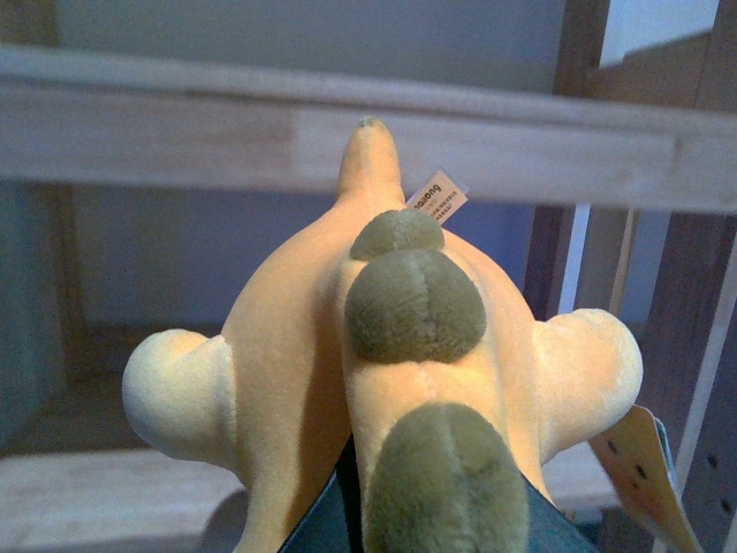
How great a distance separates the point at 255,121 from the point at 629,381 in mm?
229

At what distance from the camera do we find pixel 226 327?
15.0cm

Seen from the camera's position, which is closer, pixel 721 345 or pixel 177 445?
pixel 177 445

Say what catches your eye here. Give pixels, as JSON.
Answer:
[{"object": "white label", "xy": [438, 195]}]

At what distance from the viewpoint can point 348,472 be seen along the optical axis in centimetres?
6.9

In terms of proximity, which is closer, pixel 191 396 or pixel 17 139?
pixel 191 396

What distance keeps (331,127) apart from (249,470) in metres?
0.206

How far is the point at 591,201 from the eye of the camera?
319 mm

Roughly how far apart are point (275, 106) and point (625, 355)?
0.219 metres

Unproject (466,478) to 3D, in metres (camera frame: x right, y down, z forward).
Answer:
(0.012, 0.024, 0.056)

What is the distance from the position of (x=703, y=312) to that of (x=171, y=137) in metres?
0.445

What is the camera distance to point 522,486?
0.062 meters

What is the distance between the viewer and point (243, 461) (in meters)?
0.129

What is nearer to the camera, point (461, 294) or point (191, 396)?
point (461, 294)

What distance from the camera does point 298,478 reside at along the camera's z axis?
11.5 cm

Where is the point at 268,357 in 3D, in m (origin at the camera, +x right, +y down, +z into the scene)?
(-0.028, 0.022, 0.129)

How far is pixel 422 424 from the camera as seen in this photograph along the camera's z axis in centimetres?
6.2

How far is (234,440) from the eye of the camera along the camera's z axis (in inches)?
5.25
